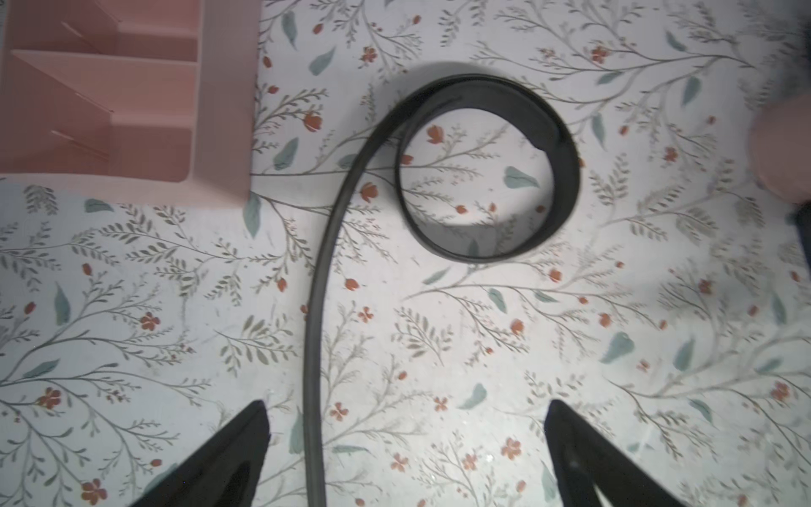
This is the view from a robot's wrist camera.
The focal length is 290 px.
Q: lateral offset of the belt from the end effector's fingertips. 6.2 centimetres to the right
I need the approach-axis distance from the fingertips to the belt. 19.7 centimetres
The belt - up or down from the gripper axis in the wrist image? up
